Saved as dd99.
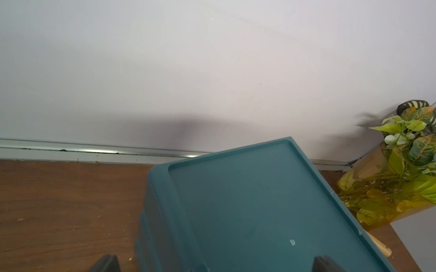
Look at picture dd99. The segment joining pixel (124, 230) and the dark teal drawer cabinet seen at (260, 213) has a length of 256 millimeters.
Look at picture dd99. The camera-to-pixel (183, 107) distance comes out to 391 millimeters.
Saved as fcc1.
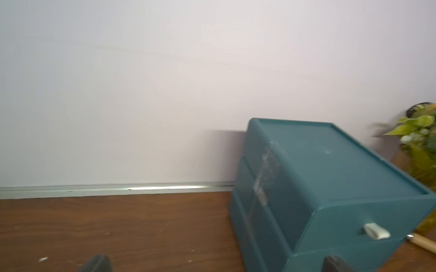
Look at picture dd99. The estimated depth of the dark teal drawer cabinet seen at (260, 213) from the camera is 182 millimeters.
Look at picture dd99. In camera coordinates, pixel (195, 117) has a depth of 416 millimeters.
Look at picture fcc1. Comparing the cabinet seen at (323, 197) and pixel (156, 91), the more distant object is pixel (156, 91).
